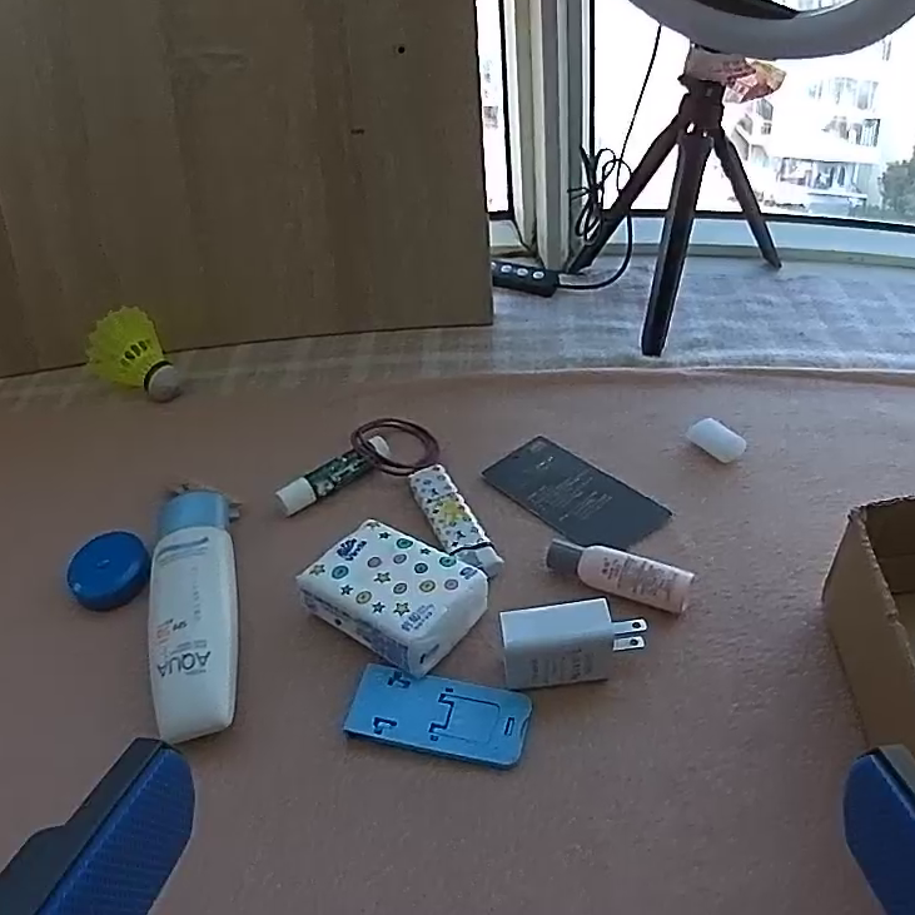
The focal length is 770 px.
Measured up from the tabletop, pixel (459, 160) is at 5 inches.
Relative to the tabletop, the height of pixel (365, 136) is 6 inches.
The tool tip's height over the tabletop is 7 inches.
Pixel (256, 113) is 7 inches above the tabletop.
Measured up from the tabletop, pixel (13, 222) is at 5 inches.
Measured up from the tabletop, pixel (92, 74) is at 9 inches.
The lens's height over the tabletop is 12 inches.
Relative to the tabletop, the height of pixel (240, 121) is 7 inches.
